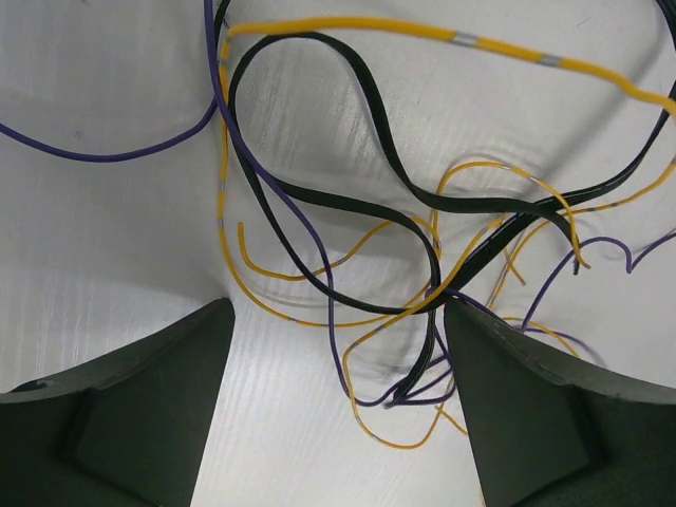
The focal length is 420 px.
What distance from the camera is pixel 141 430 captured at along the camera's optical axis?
0.084 m

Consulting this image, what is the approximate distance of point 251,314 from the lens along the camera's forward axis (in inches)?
6.15

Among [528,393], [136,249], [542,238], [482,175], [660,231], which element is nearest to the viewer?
[528,393]

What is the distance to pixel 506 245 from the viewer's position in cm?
17.6

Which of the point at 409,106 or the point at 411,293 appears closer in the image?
the point at 409,106

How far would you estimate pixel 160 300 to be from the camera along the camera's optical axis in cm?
14.3

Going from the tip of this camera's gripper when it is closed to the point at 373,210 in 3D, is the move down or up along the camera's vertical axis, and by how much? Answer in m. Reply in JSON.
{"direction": "up", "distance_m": 0.035}

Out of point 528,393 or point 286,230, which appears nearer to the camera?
point 528,393

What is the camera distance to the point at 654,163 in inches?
7.07

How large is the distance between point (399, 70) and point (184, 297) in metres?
0.104

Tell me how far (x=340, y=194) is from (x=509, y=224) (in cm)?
7.1

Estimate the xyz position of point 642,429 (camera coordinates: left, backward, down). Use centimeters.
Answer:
(-3.8, -5.2, 2.1)

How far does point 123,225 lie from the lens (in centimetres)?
12.8

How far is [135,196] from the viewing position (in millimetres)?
125

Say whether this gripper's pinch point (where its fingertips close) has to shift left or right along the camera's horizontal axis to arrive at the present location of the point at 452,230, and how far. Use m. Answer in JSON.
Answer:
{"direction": "right", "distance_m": 0.046}

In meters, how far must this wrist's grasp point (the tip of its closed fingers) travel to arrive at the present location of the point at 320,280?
0.013

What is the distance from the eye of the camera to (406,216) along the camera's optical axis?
15.3 centimetres

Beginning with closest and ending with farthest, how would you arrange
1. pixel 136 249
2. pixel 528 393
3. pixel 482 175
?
pixel 528 393 → pixel 136 249 → pixel 482 175

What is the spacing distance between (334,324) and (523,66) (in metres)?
0.117

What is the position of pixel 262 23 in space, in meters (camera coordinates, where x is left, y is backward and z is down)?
(0.021, -0.113, -0.065)

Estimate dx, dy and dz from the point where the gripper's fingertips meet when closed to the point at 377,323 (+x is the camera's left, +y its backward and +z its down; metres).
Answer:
(-0.017, -0.027, 0.010)

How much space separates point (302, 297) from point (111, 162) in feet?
0.257

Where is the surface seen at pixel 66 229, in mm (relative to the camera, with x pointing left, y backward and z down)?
(83, -123, -9)

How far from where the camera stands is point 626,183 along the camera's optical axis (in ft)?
0.591

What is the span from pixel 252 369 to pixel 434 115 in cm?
11.9

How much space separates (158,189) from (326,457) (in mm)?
155

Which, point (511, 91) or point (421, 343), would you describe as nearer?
point (511, 91)
